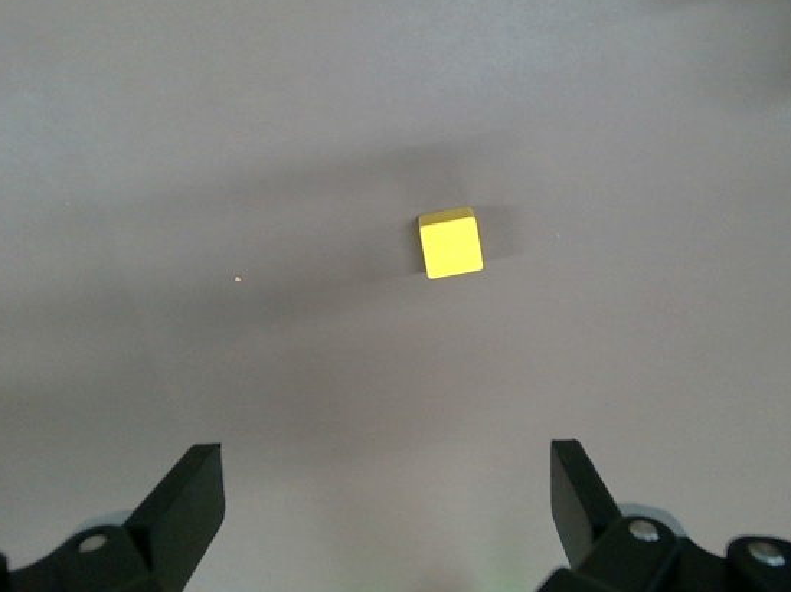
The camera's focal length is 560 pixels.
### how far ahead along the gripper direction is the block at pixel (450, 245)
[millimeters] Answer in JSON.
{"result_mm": 320}

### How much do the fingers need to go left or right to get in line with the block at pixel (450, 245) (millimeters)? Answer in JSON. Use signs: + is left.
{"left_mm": -36}

